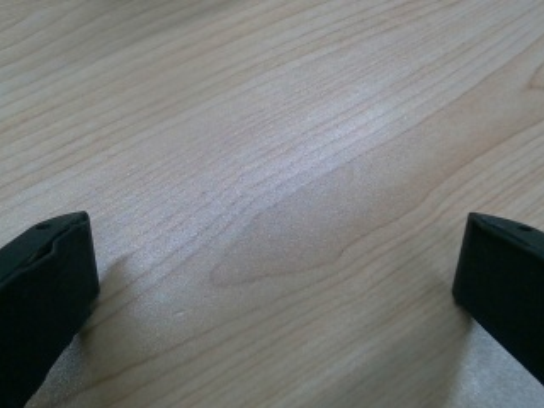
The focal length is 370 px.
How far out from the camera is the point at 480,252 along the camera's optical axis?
0.082m

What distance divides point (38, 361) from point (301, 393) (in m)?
0.057

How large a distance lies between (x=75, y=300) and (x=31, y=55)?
0.103 meters

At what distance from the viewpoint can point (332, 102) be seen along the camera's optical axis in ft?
0.417

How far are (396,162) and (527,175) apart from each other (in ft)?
0.131

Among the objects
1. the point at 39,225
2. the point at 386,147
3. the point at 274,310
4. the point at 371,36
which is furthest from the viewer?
the point at 371,36

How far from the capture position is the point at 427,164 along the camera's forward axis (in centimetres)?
11.9

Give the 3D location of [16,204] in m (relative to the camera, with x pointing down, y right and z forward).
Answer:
(0.000, -0.075, 0.101)

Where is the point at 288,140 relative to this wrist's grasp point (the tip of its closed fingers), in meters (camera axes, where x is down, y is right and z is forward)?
(-0.028, 0.006, 0.005)

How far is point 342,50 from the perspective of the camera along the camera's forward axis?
139 millimetres

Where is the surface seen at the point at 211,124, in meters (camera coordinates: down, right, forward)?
(-0.026, -0.020, 0.119)

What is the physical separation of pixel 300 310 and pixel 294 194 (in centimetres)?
3.3

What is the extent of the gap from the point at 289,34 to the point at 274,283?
0.095 metres

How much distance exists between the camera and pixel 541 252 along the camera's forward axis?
7.0 centimetres

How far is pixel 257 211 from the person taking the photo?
10.7 cm

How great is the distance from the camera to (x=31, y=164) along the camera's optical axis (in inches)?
4.21

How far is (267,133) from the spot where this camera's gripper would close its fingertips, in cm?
3.1

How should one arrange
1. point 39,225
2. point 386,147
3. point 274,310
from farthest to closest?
point 386,147 > point 274,310 > point 39,225

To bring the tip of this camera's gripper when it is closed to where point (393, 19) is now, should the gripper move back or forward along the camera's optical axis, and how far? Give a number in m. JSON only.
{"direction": "forward", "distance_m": 0.035}

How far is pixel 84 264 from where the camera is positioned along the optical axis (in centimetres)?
7.6

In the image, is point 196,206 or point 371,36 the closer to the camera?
point 196,206

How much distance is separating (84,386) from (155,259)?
3.4 centimetres

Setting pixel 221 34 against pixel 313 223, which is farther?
pixel 221 34

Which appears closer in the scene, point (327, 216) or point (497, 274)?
point (497, 274)

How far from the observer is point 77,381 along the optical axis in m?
0.083

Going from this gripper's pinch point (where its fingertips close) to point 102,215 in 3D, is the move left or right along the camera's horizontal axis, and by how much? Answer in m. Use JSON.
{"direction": "left", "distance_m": 0.048}

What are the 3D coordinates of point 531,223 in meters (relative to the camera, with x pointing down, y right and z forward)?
(0.006, 0.074, 0.113)
